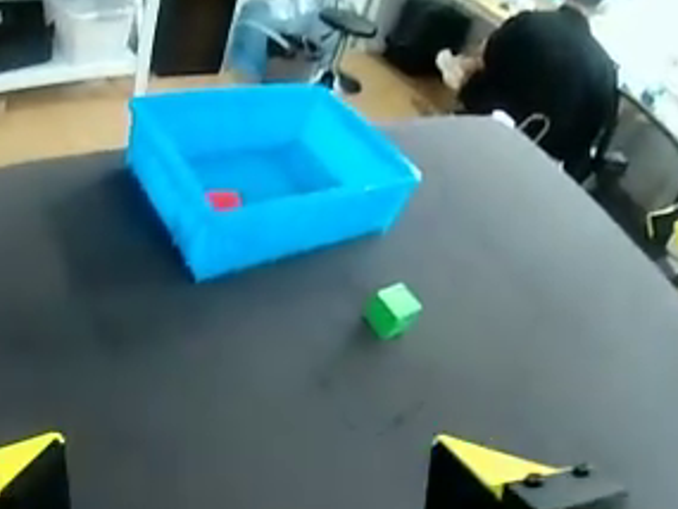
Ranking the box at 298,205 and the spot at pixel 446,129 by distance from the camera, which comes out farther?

The spot at pixel 446,129.

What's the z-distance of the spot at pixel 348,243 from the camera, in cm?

Approx. 47.3 centimetres.

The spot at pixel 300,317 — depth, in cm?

Approx. 38.8 centimetres.

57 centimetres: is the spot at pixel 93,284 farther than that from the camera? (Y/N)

N.

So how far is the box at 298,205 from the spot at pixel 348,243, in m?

Approx. 0.108 metres.

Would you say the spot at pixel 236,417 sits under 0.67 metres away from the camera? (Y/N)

Y.

